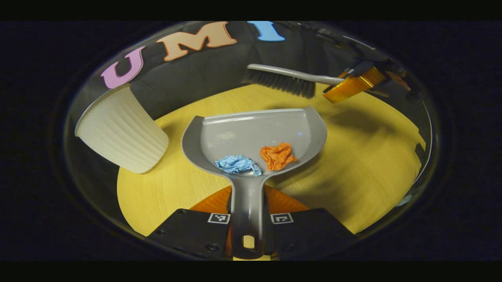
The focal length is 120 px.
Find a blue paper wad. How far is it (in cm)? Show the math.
Location: (237, 165)
Opposite edges: (213, 163), (258, 166)
Span in pixels = √((258 − 213)² + (166 − 163)²) = 45 px
True span ≈ 6.5 cm
Depth = focal length × true span / span in pixels = 120 × 6.5 / 45 = 17.3 cm
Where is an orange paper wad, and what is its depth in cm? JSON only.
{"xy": [278, 156], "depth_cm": 16.5}
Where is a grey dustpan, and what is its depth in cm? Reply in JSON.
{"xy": [255, 133], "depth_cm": 19.6}
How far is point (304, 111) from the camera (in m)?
0.200
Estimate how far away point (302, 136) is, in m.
0.182
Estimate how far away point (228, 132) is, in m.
0.202
